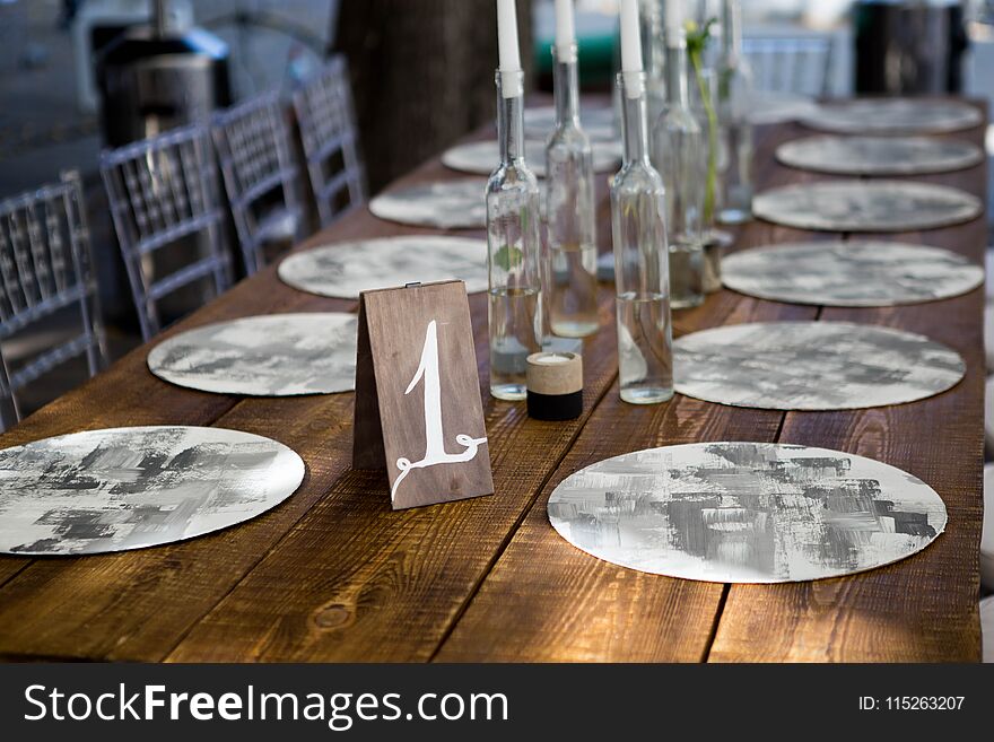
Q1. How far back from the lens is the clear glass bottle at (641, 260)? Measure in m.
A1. 2.38 m

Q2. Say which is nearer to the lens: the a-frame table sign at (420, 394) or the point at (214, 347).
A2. the a-frame table sign at (420, 394)

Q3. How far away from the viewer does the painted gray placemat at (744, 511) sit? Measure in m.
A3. 2.09 m

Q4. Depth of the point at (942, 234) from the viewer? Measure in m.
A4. 3.18 m

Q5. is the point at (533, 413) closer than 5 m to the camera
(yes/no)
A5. yes

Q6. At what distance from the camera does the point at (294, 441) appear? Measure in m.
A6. 2.34 m

